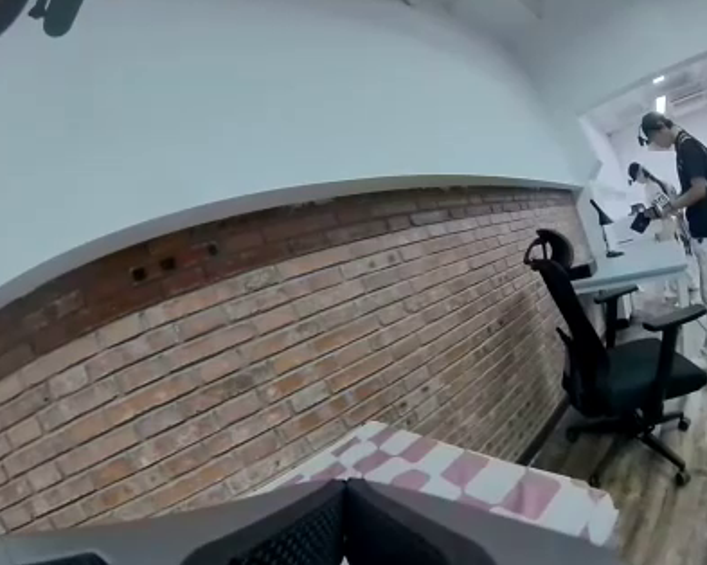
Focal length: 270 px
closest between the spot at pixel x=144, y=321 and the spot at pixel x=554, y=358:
the spot at pixel x=144, y=321
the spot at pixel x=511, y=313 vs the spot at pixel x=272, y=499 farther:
the spot at pixel x=511, y=313
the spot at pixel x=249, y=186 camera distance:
0.628 m
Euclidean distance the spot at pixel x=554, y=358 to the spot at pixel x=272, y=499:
1.832 m
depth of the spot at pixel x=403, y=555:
0.053 m
